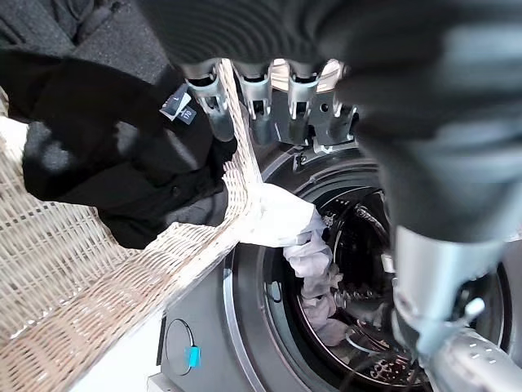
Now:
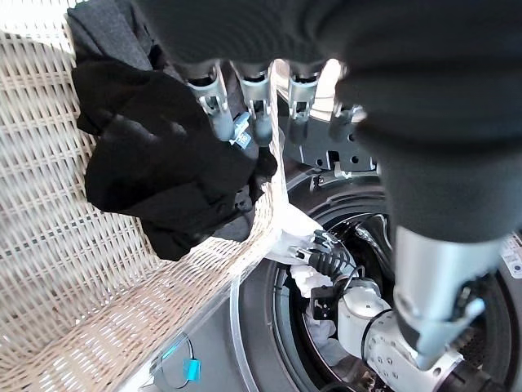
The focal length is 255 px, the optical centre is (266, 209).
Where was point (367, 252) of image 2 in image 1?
[367, 232]
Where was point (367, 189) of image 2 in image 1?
[350, 162]
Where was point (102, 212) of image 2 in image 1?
[50, 203]
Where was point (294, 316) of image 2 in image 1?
[287, 299]
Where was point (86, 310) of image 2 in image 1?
[53, 302]
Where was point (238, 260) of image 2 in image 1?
[211, 244]
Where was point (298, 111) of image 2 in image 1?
on the gripper
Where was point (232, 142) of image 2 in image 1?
[172, 118]
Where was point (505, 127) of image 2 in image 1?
on the gripper
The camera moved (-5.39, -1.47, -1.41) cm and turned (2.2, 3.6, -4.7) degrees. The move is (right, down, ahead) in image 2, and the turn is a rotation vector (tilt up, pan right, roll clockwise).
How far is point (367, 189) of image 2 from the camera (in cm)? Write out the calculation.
Same point in image 1: (350, 162)
Lens distortion: small
Without the rotation = (350, 162) rotated by (-2.2, -3.6, 4.7) degrees = (335, 179)
Parallax in x = 335 - 367 = -32 px
Pixels from centre = 335 - 266 = 69 px
Depth = (focal length · move right - pixels from centre · move ahead) / parallax = (255 · (-5.39) - 69 · (-1.41)) / (-32) = (-1374.45 - (-97.29)) / (-32) = -1277.16 / (-32) = 39.9 cm
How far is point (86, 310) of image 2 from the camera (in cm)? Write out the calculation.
Same point in image 1: (53, 302)
Lens distortion: small
Without the rotation = (53, 302) rotated by (-2.2, -3.6, 4.7) degrees = (13, 299)
Parallax in x = 13 - 86 = -73 px
Pixels from centre = 13 - 266 = -253 px
Depth = (focal length · move right - pixels from centre · move ahead) / parallax = (255 · (-5.39) - (-253) · (-1.41)) / (-73) = (-1374.45 - 356.73) / (-73) = -1731.18 / (-73) = 23.7 cm
